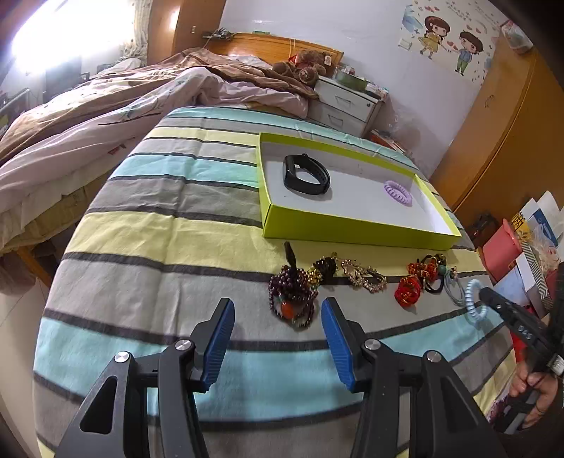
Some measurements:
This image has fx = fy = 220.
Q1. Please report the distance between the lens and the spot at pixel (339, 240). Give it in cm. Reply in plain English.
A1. The spot at pixel (339, 240) has a depth from the camera of 19.3 cm.

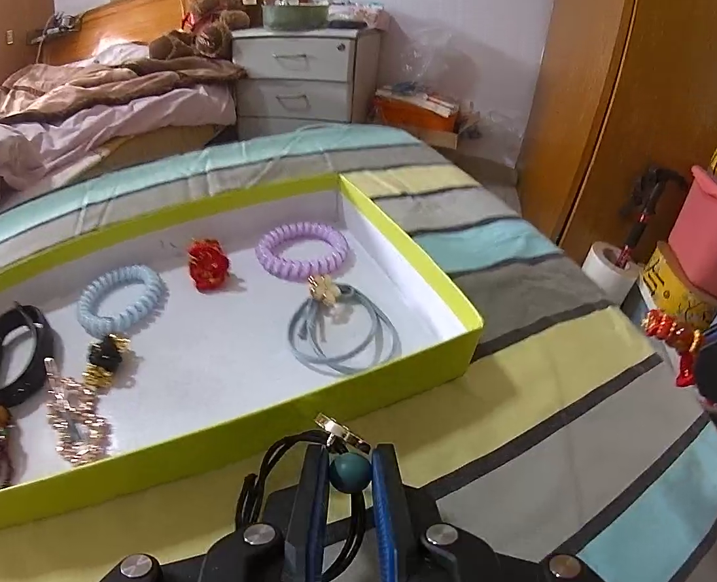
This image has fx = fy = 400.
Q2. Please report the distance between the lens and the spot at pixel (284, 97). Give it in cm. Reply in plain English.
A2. The spot at pixel (284, 97) has a depth from the camera of 115.2 cm.

